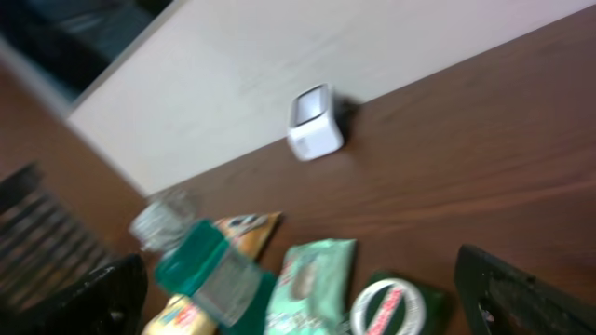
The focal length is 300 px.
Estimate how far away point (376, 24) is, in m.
0.512
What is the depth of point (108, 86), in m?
0.802
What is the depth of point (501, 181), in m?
0.285
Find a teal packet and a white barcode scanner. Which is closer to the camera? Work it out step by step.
Teal packet: pixel (304, 310), depth ≈ 26.3 cm
White barcode scanner: pixel (315, 138), depth ≈ 51.1 cm
Depths: 26.3 < 51.1
Answer: teal packet
